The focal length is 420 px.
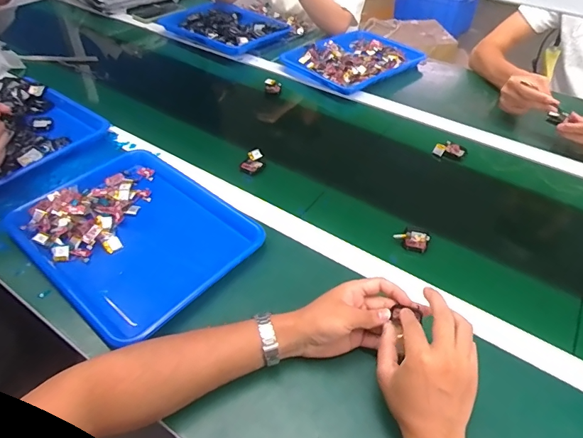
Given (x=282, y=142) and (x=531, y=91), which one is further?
(x=282, y=142)

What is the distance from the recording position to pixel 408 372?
1.269ft

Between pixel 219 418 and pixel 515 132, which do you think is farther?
pixel 515 132

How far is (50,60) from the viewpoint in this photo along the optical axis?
0.995 metres

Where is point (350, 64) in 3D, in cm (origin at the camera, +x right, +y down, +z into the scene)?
(14.0, -36.7, 97.9)

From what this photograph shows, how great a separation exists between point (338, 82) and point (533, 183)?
475 mm

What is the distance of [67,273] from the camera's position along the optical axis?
57.9 centimetres

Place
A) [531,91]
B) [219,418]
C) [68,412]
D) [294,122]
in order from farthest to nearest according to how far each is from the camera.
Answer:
[294,122], [531,91], [219,418], [68,412]

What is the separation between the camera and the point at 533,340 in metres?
0.517

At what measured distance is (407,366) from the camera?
1.278ft

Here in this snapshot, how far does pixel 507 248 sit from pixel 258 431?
103.0cm

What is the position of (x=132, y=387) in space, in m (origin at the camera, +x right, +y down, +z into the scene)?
(-0.152, 0.161, 0.404)

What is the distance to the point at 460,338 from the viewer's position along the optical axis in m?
0.400

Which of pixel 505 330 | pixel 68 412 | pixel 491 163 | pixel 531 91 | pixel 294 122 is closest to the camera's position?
pixel 68 412

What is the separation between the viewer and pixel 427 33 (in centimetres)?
221.7

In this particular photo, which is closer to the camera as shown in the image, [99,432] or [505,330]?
[99,432]

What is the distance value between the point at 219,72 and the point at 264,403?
92.8 centimetres

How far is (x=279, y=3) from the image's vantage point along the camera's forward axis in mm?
1248

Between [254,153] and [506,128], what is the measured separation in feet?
1.842

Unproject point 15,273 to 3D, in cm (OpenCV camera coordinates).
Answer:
(-38.4, 7.5, 58.8)

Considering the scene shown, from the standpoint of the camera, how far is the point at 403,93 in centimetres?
97.0

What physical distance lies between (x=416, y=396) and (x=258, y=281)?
265 mm

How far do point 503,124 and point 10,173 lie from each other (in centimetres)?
95.7
